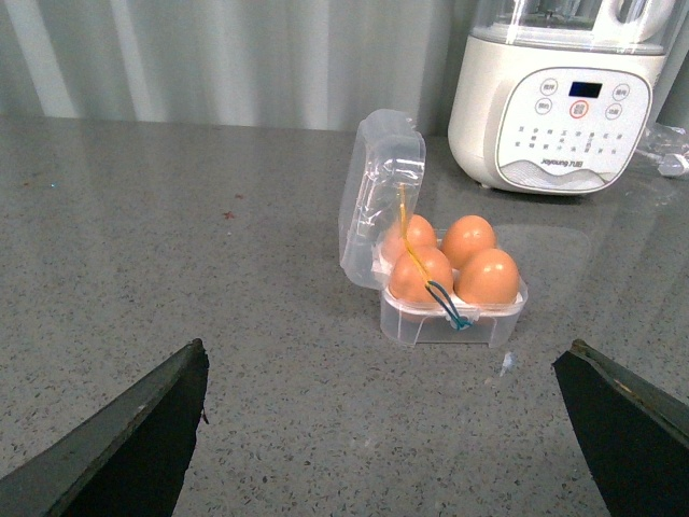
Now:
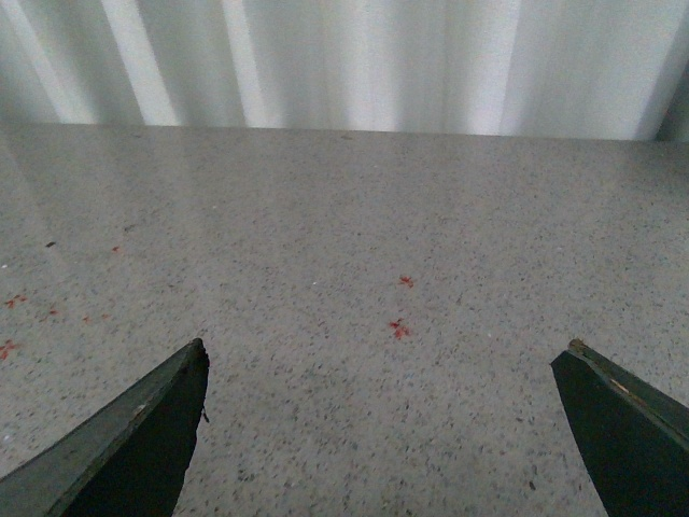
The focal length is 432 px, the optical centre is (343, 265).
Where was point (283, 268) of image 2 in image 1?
[157, 197]
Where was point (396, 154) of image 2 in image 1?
[253, 140]
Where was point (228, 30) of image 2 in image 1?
[119, 44]
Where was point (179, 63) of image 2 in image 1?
[77, 66]
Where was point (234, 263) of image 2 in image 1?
[122, 195]
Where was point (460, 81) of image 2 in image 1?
[296, 89]
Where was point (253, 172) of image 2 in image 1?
[141, 150]
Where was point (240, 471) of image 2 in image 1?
[120, 273]
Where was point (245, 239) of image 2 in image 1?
[131, 184]
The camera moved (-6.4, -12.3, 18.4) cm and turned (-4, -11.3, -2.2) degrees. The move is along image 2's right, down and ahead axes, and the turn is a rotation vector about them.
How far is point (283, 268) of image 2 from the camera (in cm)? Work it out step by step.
Match in image 1: (157, 197)
Lens distortion: small
Corrected for the turn = (157, 197) rotated by (4, 11.3, 2.2) degrees = (253, 166)
Disparity in y = 166 − 268 = -102 px
Pixels from centre = 166 − 265 = -99 px
Depth = (focal length × move down − pixels from centre × move ahead) ÷ disparity = (432 × (-12.3) − (-99) × 18.4) ÷ (-102) = (-5313.6 − (-1821.6)) ÷ (-102) = -3492 ÷ (-102) = 34.2 cm
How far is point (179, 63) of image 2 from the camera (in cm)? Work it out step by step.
Match in image 1: (77, 66)
Lens distortion: small
Corrected for the turn = (77, 66) rotated by (4, 11.3, 2.2) degrees = (184, 41)
Disparity in y = 41 − 63 = -22 px
Pixels from centre = 41 − 265 = -224 px
Depth = (focal length × move down − pixels from centre × move ahead) ÷ disparity = (432 × (-12.3) − (-224) × 18.4) ÷ (-22) = (-5313.6 − (-4121.6)) ÷ (-22) = -1192 ÷ (-22) = 54.2 cm
